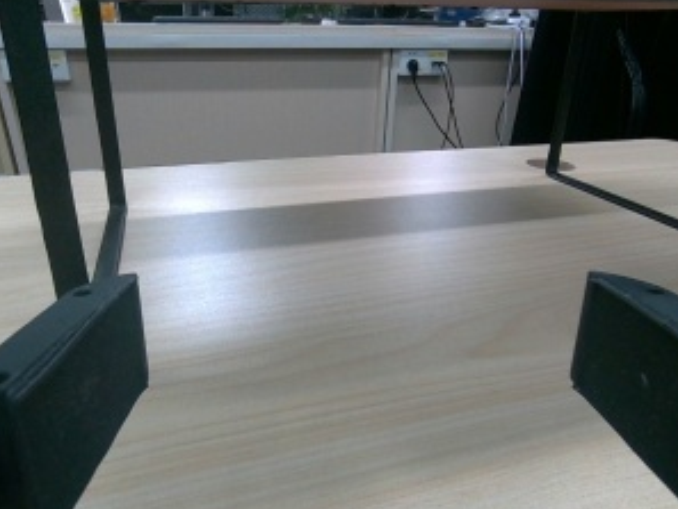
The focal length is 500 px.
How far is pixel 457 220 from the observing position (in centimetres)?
32.6

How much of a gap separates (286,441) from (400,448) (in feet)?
0.110

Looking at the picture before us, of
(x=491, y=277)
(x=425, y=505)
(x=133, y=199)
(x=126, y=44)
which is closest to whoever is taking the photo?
(x=425, y=505)

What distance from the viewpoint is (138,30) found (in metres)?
1.164

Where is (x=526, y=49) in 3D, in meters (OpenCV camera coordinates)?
(0.534, -0.587, 1.436)

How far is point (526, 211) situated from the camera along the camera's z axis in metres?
0.348

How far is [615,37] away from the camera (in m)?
1.142

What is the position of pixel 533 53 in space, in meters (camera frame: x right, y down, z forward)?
(0.486, -0.504, 1.262)

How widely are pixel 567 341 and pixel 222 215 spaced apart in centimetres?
21.3

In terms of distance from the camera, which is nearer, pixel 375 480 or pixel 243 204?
pixel 375 480

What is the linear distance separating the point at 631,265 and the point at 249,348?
0.212 m

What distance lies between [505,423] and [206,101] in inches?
48.94

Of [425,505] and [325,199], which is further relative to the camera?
[325,199]

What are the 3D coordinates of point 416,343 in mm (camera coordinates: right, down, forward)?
(30, 35, 196)

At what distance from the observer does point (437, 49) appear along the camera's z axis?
136.3 cm

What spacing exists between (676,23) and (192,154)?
1154mm

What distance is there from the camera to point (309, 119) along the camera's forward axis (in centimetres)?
134.1

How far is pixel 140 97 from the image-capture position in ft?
3.974

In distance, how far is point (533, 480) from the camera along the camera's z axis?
0.450ft

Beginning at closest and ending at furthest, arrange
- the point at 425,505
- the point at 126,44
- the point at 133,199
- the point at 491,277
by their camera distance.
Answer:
1. the point at 425,505
2. the point at 491,277
3. the point at 133,199
4. the point at 126,44

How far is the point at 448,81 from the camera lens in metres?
1.411

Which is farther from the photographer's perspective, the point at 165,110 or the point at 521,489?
the point at 165,110

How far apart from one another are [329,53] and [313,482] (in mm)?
1296
